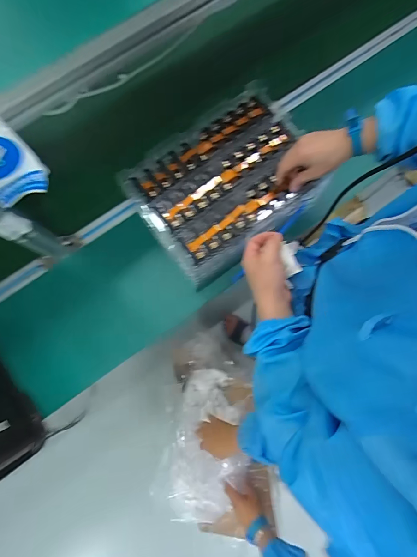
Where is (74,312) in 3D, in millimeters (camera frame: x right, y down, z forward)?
(-327, 83, 770)

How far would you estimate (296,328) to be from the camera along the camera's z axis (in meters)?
0.479

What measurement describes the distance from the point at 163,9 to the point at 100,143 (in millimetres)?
405

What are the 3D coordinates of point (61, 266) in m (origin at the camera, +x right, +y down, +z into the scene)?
(-0.350, -0.029, 0.748)

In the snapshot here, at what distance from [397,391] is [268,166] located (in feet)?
1.807

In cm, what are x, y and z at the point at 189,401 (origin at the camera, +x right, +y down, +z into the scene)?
(-6.2, 41.1, 105.0)

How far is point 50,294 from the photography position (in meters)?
0.758

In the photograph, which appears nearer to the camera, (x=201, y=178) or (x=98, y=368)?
(x=201, y=178)

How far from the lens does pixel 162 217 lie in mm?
662

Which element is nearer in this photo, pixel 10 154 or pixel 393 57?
pixel 10 154

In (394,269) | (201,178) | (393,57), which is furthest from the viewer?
(393,57)

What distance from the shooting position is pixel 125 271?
2.517 feet

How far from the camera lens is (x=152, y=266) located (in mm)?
769

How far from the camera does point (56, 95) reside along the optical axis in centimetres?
47.4

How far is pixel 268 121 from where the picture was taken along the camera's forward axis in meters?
0.682

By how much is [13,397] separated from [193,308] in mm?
467

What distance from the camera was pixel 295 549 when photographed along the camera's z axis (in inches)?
27.09

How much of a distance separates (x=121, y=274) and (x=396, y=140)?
2.009 feet

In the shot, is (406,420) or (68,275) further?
(68,275)

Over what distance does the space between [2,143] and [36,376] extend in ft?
1.757

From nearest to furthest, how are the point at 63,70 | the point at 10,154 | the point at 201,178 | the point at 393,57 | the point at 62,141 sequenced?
the point at 63,70 < the point at 10,154 < the point at 201,178 < the point at 62,141 < the point at 393,57

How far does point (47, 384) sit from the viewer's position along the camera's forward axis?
2.479ft

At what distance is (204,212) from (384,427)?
52.2cm
